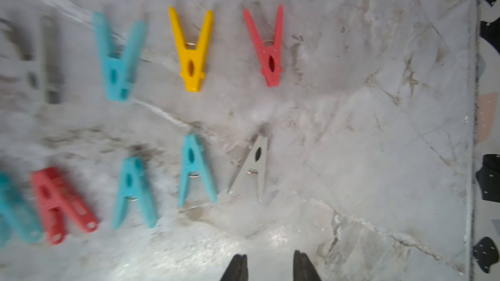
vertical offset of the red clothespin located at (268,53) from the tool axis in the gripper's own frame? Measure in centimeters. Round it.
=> 8 cm up
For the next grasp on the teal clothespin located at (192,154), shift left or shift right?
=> Left
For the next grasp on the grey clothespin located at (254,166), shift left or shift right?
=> Left
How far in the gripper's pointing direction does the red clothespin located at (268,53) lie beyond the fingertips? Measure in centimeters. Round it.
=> About 11 cm
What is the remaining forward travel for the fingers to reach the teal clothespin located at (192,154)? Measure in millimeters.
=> About 82 mm
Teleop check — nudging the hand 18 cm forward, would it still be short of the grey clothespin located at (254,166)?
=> No
